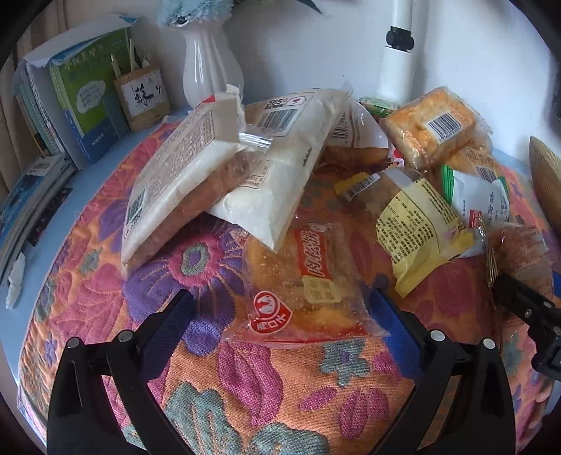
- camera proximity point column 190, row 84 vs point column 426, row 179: point column 426, row 179
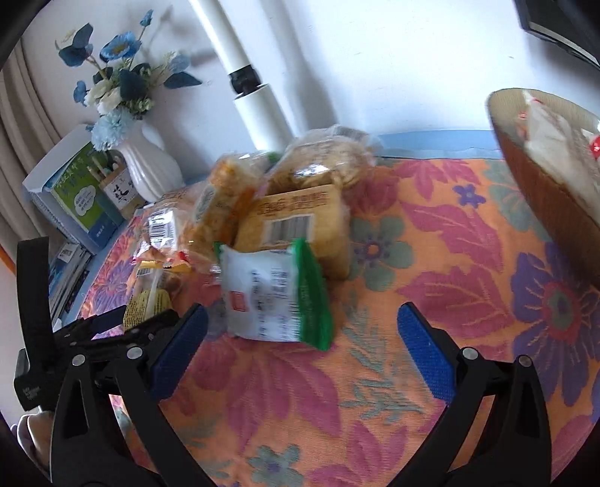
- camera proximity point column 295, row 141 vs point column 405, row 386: point column 405, row 386
